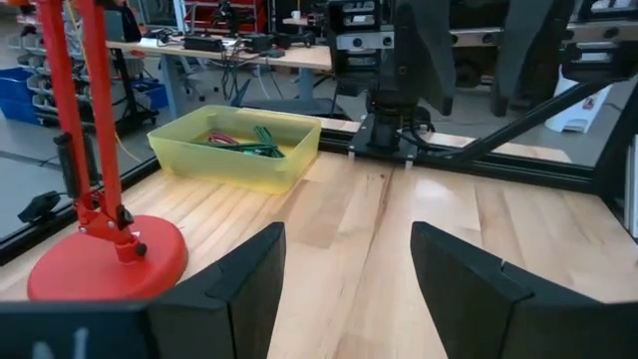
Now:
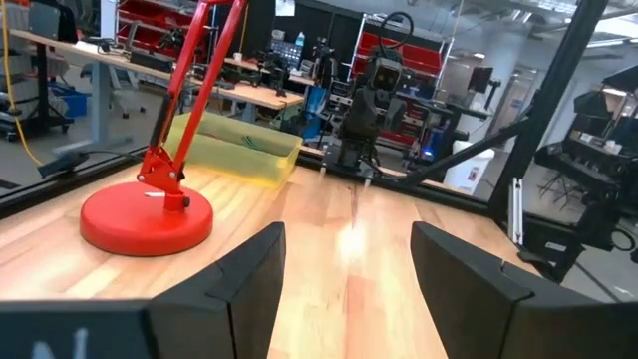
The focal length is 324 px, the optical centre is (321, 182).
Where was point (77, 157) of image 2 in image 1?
[44, 201]
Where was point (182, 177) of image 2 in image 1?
[127, 222]
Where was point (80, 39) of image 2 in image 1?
[143, 36]
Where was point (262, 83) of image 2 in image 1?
[316, 41]
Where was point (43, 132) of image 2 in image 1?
[137, 126]
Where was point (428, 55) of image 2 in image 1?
out of view
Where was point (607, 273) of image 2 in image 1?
out of view
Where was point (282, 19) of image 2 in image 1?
out of view
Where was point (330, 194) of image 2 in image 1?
[354, 190]
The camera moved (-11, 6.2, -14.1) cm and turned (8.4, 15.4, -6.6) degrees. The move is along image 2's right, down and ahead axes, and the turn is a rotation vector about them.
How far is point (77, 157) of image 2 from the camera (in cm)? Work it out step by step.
Same point in image 1: (44, 201)
Lens distortion: small
With the camera's turn undone = (44, 201) rotated by (-8.4, -15.4, 6.6) degrees = (-169, 215)
Shift in x = -169 - 77 = -246 px
Pixels from centre = -169 - 321 = -490 px
Depth = (focal length * move right - pixels from centre * move ahead) / shift = (324 * (-11) - (-490) * (-14.1)) / (-246) = (-3564 - 6909) / (-246) = -10473 / (-246) = 42.6 cm
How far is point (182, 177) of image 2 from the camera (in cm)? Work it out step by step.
Same point in image 1: (127, 222)
Lens distortion: small
With the camera's turn undone = (127, 222) rotated by (-8.4, -15.4, 6.6) degrees = (-35, 253)
Shift in x = -35 - 182 = -217 px
Pixels from centre = -35 - 321 = -356 px
Depth = (focal length * move right - pixels from centre * move ahead) / shift = (324 * (-11) - (-356) * (-14.1)) / (-217) = (-3564 - 5019.6) / (-217) = -8583.6 / (-217) = 39.6 cm
